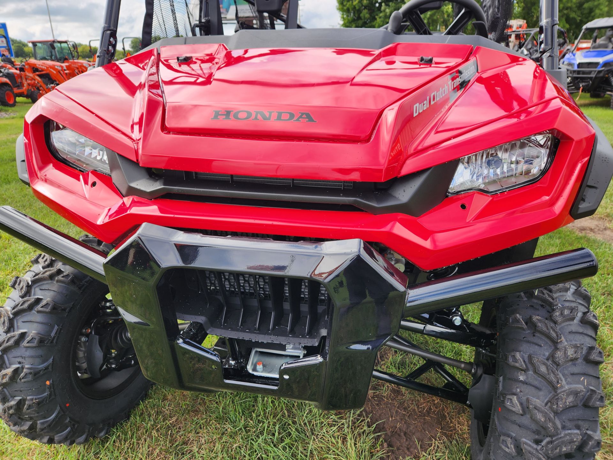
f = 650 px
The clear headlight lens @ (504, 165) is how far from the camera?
1.49 m
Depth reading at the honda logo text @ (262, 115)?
1.49 m
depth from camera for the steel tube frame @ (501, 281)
1.43 m
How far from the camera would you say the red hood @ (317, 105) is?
1.49 m
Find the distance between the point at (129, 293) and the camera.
1.47 m
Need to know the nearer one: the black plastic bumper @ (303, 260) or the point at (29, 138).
the black plastic bumper @ (303, 260)
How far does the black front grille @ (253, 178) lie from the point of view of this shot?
1.49 m
